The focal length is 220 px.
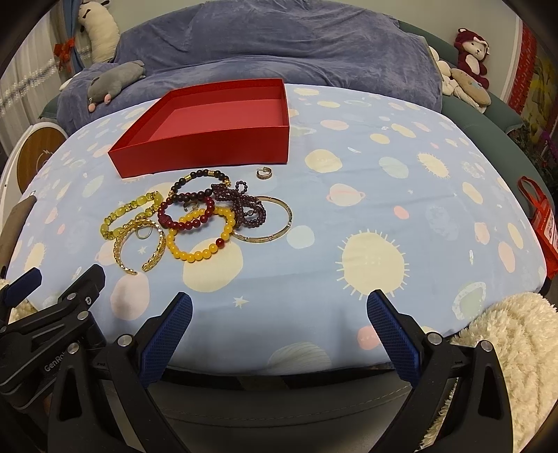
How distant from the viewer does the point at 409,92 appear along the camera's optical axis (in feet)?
2.557

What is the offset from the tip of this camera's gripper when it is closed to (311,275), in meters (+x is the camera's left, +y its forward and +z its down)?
(-0.024, 0.039, -0.005)

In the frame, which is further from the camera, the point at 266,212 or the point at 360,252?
the point at 266,212

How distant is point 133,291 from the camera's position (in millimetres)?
153

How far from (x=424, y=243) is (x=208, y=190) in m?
0.227

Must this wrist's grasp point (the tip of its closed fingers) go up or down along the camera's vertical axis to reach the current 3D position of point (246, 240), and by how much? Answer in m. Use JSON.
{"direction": "up", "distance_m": 0.031}

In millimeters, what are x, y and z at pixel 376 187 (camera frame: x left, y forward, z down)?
(-111, 229, -54)

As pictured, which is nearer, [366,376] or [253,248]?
[366,376]

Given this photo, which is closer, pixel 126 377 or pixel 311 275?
pixel 126 377

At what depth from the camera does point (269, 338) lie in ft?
0.456

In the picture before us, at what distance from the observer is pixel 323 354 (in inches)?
5.19

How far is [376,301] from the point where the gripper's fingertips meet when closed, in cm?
5.7

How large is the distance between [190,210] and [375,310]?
189 millimetres

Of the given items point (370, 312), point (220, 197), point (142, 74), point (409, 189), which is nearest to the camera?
point (370, 312)

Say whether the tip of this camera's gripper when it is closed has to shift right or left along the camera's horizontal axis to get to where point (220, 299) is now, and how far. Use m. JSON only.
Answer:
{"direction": "left", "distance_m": 0.046}

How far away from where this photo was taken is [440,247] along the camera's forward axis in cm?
18.2

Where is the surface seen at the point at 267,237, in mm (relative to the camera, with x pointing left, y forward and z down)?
(11, 187, 3)

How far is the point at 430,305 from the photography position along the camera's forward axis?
0.148m

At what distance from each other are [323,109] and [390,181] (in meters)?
0.220

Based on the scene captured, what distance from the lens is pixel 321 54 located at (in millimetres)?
911

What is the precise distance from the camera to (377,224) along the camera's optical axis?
0.198 m

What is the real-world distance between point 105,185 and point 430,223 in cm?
43.4

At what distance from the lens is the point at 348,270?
6.68 inches

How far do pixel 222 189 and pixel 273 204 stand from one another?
5.3 centimetres

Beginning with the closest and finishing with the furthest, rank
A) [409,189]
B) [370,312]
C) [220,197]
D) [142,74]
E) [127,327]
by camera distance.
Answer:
[370,312], [127,327], [220,197], [409,189], [142,74]

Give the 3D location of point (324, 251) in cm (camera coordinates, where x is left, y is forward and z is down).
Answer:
(-3.7, 18.0, 1.4)

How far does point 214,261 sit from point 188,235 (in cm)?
4.0
